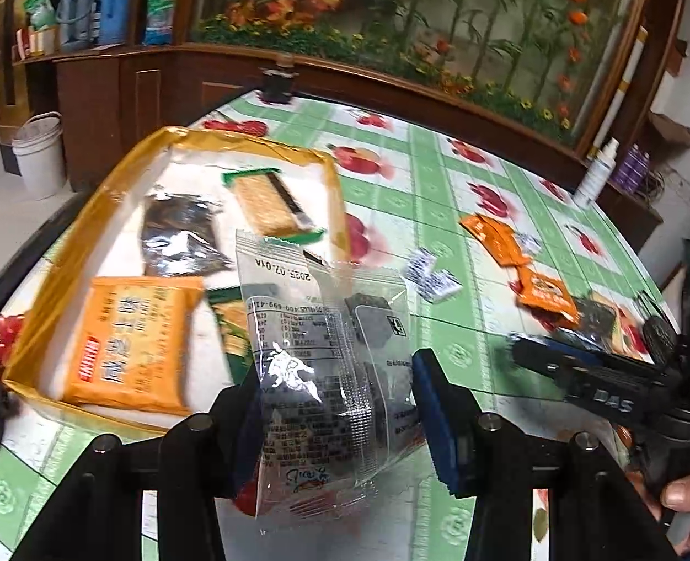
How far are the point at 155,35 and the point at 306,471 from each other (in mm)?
1574

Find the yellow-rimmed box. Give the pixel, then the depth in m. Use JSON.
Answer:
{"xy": [80, 222], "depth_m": 0.179}

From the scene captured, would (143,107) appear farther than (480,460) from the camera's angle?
Yes

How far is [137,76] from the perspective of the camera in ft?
3.284

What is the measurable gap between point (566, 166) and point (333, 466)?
1.589 m

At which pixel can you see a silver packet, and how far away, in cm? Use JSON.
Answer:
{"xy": [179, 239], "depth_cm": 22.3}

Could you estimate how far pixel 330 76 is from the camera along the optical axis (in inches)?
43.43

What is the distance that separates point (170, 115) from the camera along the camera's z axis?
121.4cm

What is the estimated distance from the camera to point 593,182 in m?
0.558

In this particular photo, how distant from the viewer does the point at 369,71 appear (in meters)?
1.097

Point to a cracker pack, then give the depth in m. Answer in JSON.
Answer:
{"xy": [267, 206], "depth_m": 0.280}

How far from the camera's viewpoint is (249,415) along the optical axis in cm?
8.6

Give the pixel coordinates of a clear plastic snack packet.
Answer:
[328,382]

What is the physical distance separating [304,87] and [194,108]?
487 mm

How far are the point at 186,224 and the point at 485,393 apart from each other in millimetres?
253

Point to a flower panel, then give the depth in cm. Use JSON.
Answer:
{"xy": [416, 18], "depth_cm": 99.1}

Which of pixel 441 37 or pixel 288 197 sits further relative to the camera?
pixel 441 37

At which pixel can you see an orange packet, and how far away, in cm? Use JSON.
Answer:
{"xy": [135, 343], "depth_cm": 16.3}

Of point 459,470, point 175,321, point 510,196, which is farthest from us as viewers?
point 510,196

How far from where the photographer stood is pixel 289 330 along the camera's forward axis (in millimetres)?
108

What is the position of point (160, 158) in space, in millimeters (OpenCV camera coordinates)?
(-186, -122, 292)

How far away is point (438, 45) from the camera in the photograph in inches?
41.64

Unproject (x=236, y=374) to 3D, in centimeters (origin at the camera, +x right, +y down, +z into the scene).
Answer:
(-6.1, 5.3, 18.1)
